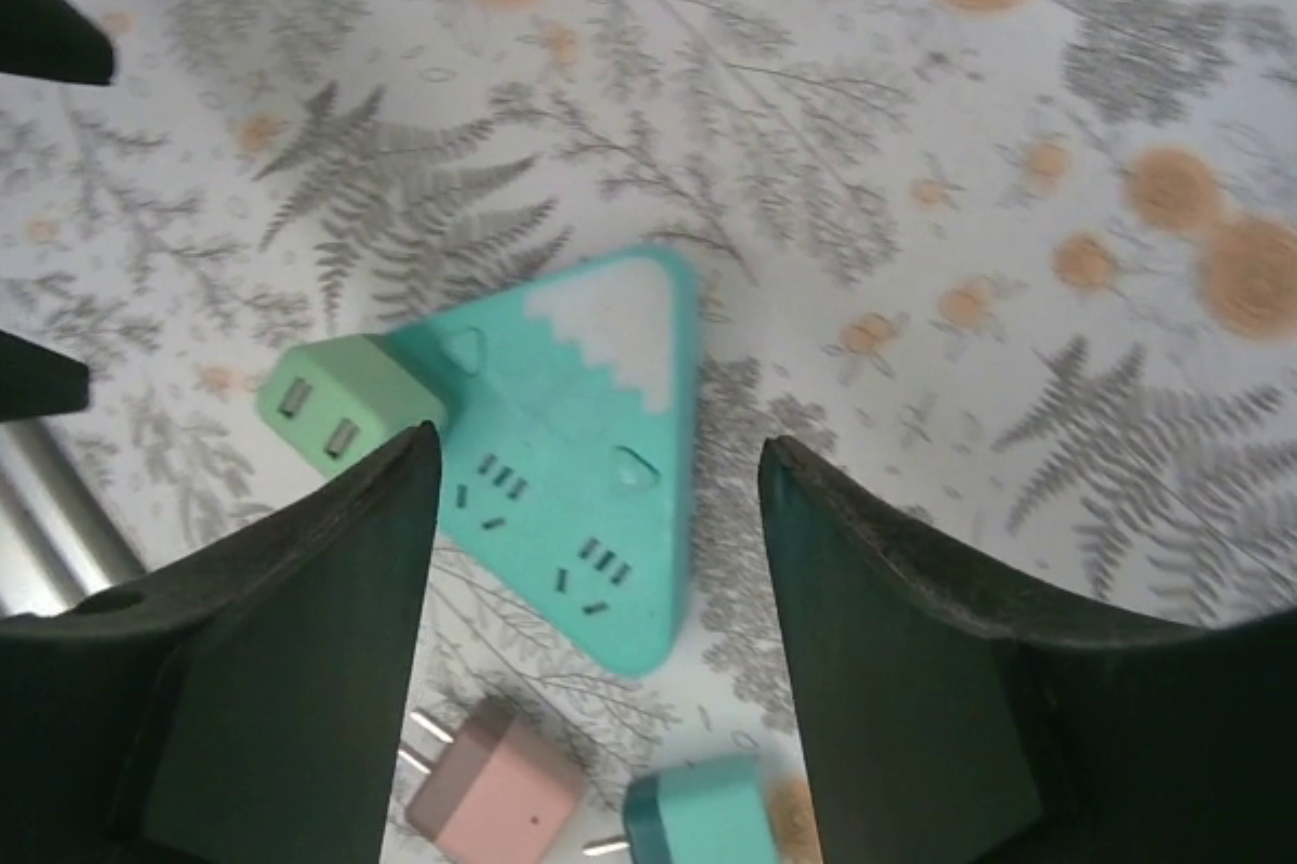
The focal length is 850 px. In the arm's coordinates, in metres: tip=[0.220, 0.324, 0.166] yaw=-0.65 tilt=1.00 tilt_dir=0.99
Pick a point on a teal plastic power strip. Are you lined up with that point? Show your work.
Teal plastic power strip: pixel (553, 382)
Where the gripper would land, going straight down: (648, 450)
Gap right in the picture ≈ -0.030 m
Gap up in the picture ≈ 0.021 m
Picture right, in the arm's axes = (cos(yaw), sin(yaw)) = (cos(-0.65), sin(-0.65)) = (0.796, -0.605)
Picture up, in the arm's axes = (-sin(yaw), cos(yaw)) = (0.605, 0.796)
Move = gap right × picture right + gap up × picture up = -0.030 × (0.796, -0.605) + 0.021 × (0.605, 0.796) = (-0.011, 0.035) m
New position = tip + move = (0.220, 0.324) + (-0.011, 0.035) = (0.209, 0.359) m
Length of the move = √((-0.011)² + 0.035²) = 0.037 m
Lined up (within 0.02 m)? 0.037 ≥ 0.02, so no
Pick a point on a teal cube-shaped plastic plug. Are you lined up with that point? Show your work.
Teal cube-shaped plastic plug: pixel (336, 397)
Where the gripper would land, going straight down: (648, 450)
Gap right in the picture ≈ -0.081 m
Gap up in the picture ≈ 0.015 m
Picture right, in the arm's axes = (cos(yaw), sin(yaw)) = (cos(-0.65), sin(-0.65)) = (0.796, -0.605)
Picture up, in the arm's axes = (-sin(yaw), cos(yaw)) = (0.605, 0.796)
Move = gap right × picture right + gap up × picture up = -0.081 × (0.796, -0.605) + 0.015 × (0.605, 0.796) = (-0.055, 0.061) m
New position = tip + move = (0.220, 0.324) + (-0.055, 0.061) = (0.165, 0.385) m
Length of the move = √((-0.055)² + 0.061²) = 0.082 m
Lined up (within 0.02 m)? 0.082 ≥ 0.02, so no
